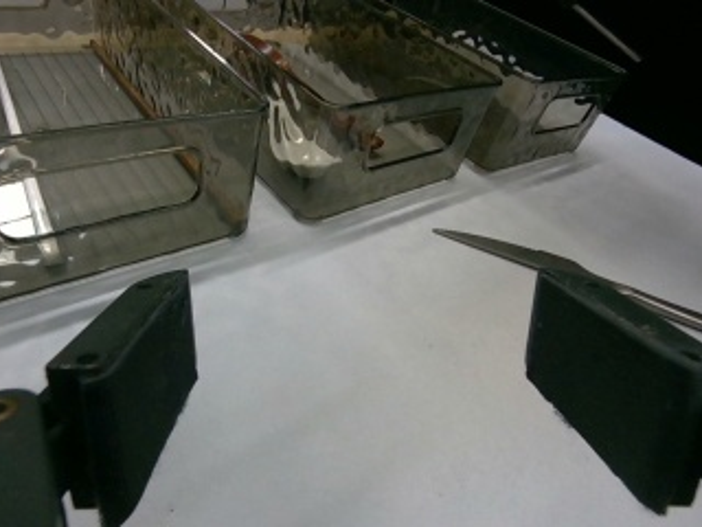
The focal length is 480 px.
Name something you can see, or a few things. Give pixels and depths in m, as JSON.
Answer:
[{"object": "knife", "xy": [514, 253], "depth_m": 0.314}]

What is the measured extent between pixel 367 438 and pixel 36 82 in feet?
1.081

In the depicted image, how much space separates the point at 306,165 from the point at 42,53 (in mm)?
258

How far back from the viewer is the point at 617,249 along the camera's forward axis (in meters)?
0.353

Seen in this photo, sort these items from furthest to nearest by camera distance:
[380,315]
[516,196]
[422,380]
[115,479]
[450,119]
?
[516,196] > [450,119] > [380,315] > [422,380] > [115,479]

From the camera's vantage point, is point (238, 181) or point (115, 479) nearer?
point (115, 479)

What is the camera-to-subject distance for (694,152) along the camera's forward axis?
61.3 cm

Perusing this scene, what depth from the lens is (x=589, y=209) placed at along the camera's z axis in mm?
387

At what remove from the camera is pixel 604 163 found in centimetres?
46.3

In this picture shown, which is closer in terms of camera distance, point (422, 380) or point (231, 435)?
point (231, 435)

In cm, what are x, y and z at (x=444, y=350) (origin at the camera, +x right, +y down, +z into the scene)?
(4.6, 4.3, 24.0)

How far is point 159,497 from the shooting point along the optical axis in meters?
0.157

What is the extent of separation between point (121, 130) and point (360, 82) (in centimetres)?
30.2

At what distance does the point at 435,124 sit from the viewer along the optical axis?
1.058 ft

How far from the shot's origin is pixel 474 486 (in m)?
0.191

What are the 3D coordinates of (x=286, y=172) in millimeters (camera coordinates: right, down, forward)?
(-38, -53, 278)

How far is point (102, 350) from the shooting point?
0.212 feet

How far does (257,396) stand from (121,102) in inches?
9.89
